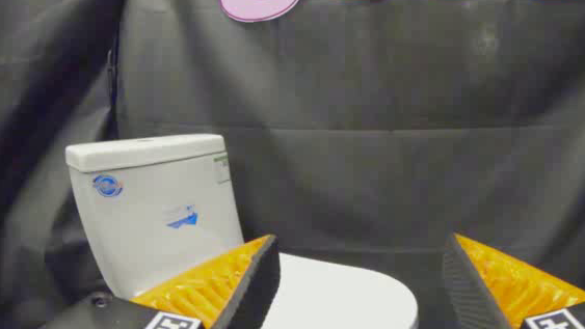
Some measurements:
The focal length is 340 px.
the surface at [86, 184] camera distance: 45.6 cm
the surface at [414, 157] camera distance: 77.6 cm
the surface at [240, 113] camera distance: 87.0 cm
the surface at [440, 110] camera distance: 72.9 cm
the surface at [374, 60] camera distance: 73.3 cm
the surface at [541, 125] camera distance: 66.5 cm
